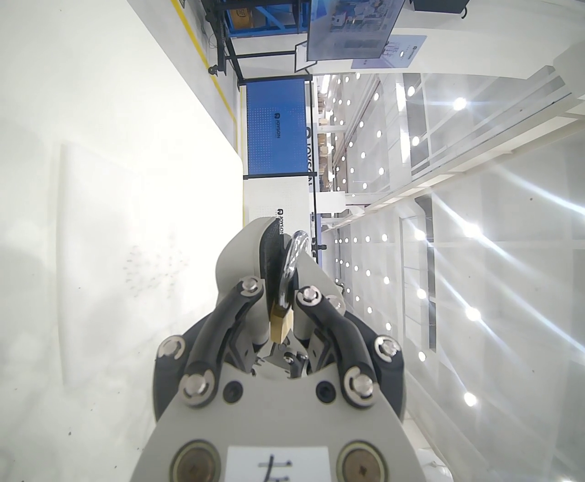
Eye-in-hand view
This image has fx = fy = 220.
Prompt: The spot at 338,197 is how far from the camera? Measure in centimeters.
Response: 713.9 cm

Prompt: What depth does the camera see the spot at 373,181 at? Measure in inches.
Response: 283.1 in

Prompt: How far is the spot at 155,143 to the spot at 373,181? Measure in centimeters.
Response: 780.5 cm

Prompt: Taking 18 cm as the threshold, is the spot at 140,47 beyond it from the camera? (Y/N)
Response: Y

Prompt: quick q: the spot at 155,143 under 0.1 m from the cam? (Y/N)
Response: N

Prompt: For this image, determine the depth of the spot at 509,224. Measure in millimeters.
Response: 4167 mm

